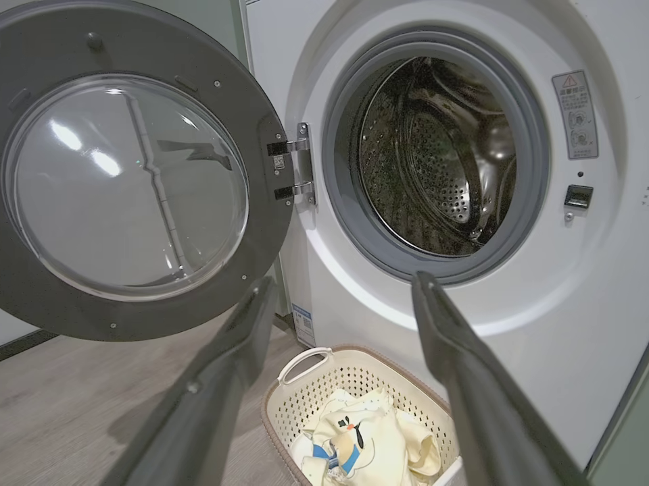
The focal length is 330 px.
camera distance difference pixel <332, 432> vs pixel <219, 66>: 81 millimeters
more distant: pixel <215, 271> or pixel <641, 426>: Pixel <215, 271>
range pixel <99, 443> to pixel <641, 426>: 879 millimeters
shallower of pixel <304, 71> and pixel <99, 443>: Pixel <304, 71>
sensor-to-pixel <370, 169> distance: 615 millimeters
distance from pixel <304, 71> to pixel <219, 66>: 125 millimeters
